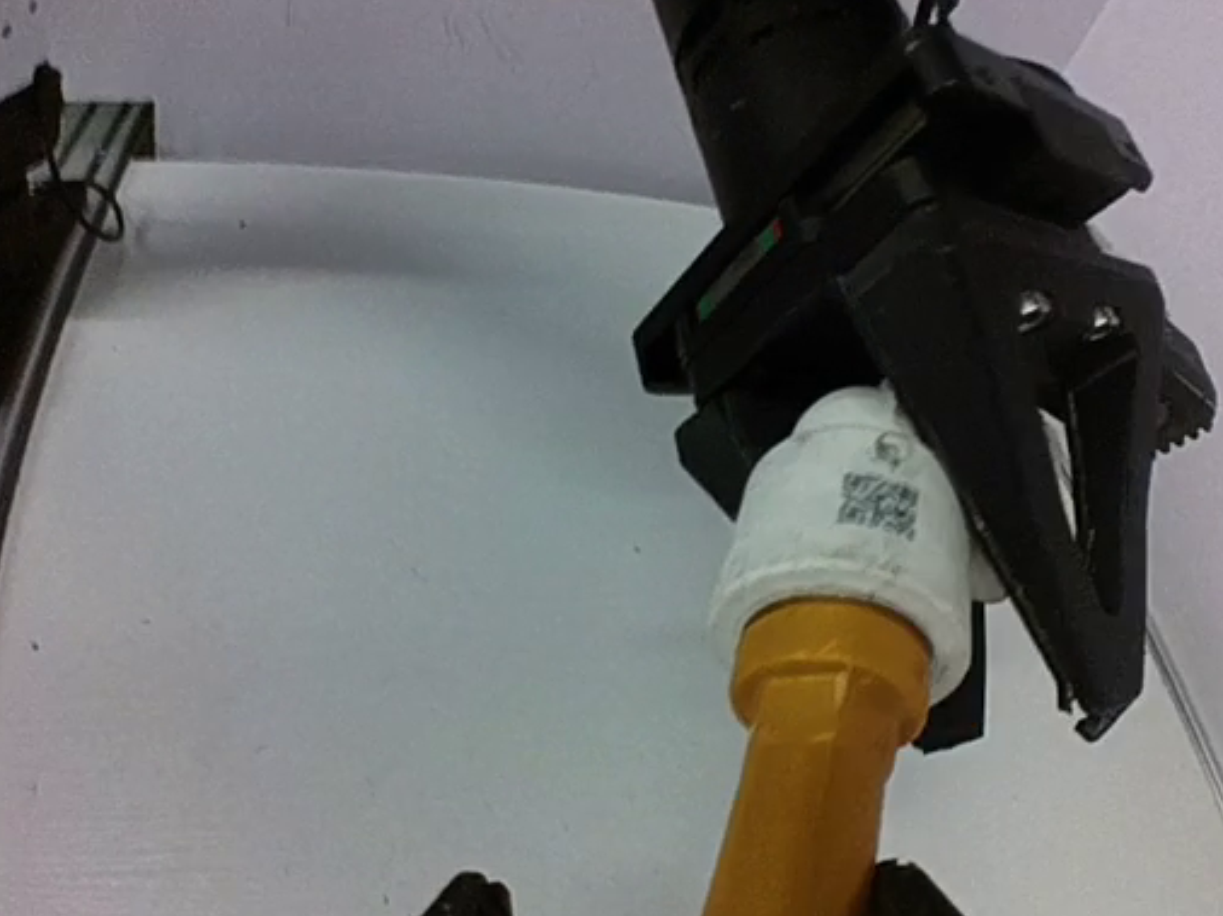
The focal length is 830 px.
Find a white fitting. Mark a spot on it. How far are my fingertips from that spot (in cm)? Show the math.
Where the fingertips would meet: pixel (701, 908), depth ≈ 9.4 cm
White fitting: pixel (849, 516), depth ≈ 10.8 cm
Ahead = object depth - fingertip depth = 10.8 - 9.4 = 1.4 cm
Right of the fingertips ≈ 2.0 cm
Down from the fingertips ≈ -4.8 cm
Straight-line distance = √(ahead² + right² + down²) = √(1.4² + 2.0² + (-4.8)²) = 5.4 cm
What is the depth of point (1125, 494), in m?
0.123
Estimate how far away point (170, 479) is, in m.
0.364
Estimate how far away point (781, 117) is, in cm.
14.1
